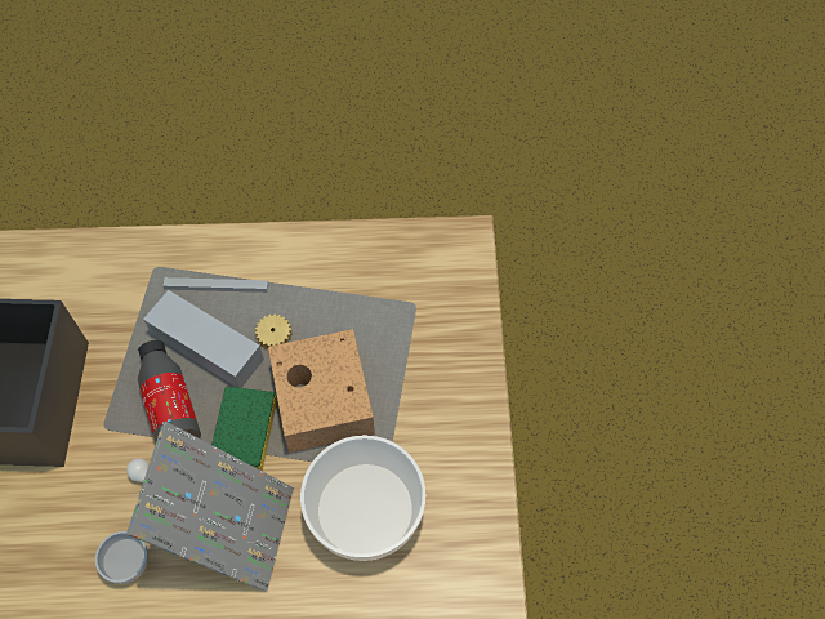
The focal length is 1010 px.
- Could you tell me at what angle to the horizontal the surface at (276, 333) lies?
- about 3°
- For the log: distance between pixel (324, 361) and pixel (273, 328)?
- about 9.9 cm
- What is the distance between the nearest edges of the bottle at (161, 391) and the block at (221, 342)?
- about 0.8 cm
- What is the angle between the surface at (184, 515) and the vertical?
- about 38°
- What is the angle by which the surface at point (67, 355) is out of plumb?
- about 0°
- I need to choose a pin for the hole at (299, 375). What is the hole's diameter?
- about 2.8 cm
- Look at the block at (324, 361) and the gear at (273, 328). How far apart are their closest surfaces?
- about 1.8 cm
